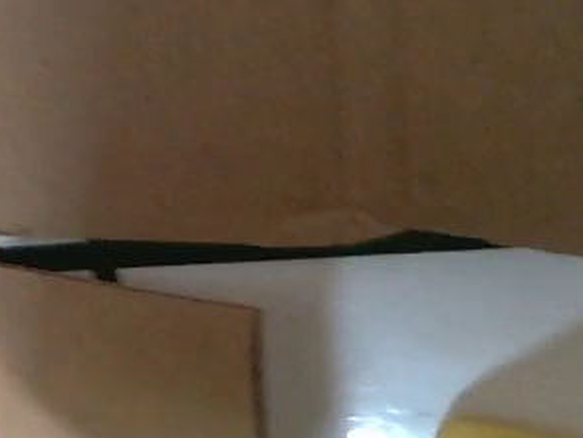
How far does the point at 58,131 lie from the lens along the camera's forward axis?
3.89 inches

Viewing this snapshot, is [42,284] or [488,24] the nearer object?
[488,24]

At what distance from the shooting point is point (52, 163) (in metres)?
0.10

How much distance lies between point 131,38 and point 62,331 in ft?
0.14

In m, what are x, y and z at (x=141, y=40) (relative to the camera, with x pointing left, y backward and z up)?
(0.018, -0.092, 0.021)

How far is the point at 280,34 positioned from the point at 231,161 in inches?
0.63

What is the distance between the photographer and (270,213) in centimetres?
9.3

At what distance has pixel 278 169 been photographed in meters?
0.09

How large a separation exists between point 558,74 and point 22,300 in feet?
0.24

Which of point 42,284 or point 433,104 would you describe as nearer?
point 433,104

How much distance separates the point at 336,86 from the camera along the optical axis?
86 mm

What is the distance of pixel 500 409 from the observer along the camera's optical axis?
0.09 m

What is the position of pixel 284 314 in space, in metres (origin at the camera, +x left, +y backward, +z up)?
(0.001, -0.098, -0.012)

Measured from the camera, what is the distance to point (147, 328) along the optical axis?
0.335ft

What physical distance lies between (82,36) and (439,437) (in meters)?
0.06

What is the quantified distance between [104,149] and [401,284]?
4.0 cm

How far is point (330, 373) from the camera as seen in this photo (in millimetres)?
99

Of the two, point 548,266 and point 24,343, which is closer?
point 548,266

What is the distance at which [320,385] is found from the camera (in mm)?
99

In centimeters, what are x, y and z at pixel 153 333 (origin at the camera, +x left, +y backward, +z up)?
(1.8, -10.2, -1.5)
